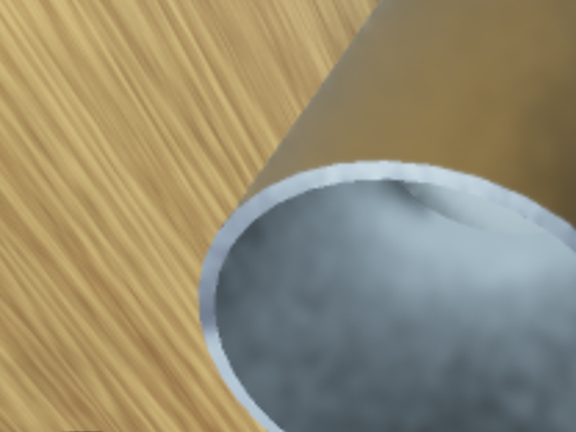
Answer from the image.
The mug at x=466, y=292 closer than 53 cm to the lens?
yes
Give me the range from the camera to the spot at pixel x=92, y=20. Report lengths in centimeters. A rough figure will do.
25 cm
From where the camera sits, does the spot at pixel x=510, y=84 lie nearer than the spot at pixel x=469, y=178?
no
Give me the depth of the spot at pixel x=4, y=416. Report lengths in centimeters. A rough figure will do.
38 cm
Depth of the spot at pixel x=37, y=156 from the viewer (centimeters)? A rough figure will do.
29 cm
depth from camera for the spot at pixel x=90, y=56
Report lengths in centimeters. A rough figure will do.
26 cm
